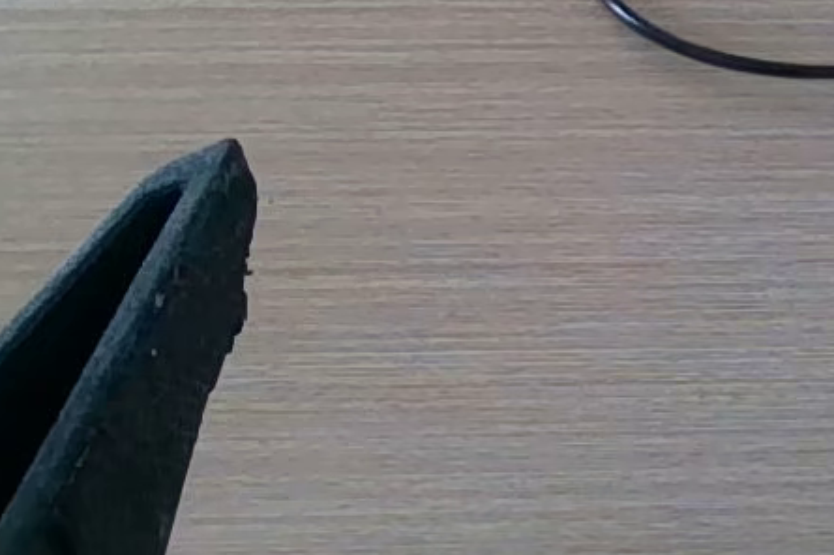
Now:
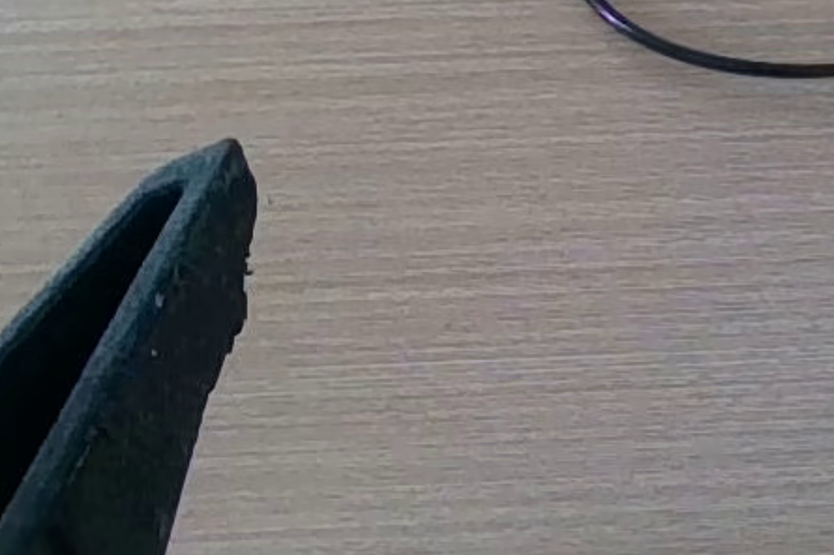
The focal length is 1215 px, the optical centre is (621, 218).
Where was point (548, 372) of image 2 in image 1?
[550, 365]
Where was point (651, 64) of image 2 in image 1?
[660, 60]
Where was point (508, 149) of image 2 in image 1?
[516, 140]
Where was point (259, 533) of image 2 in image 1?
[257, 518]
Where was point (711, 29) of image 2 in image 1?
[721, 26]
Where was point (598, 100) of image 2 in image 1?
[607, 94]
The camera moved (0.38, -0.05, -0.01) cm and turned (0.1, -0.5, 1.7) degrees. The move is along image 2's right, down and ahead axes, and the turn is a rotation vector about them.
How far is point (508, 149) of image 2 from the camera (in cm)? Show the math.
Same point in image 1: (516, 140)
Lens distortion: small
With the camera's turn undone = (516, 140) rotated by (-0.1, 0.5, -1.7) degrees = (524, 145)
Parallax in x = 524 - 508 = 16 px
Pixels from centre = 524 - 621 = -97 px
Depth = (focal length * move right - pixels from centre * move ahead) / parallax = (1215 * 0.38 - (-97) * (-0.01)) / 16 = (461.7 - 0.97) / 16 = 460.73 / 16 = 28.8 cm
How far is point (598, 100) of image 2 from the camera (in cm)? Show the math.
Same point in image 1: (607, 94)
Lens distortion: small
With the camera's turn undone = (607, 94) rotated by (-0.1, 0.5, -1.7) degrees = (614, 96)
Parallax in x = 614 - 598 = 16 px
Pixels from centre = 614 - 621 = -7 px
Depth = (focal length * move right - pixels from centre * move ahead) / parallax = (1215 * 0.38 - (-7) * (-0.01)) / 16 = (461.7 - 0.07) / 16 = 461.63 / 16 = 28.9 cm
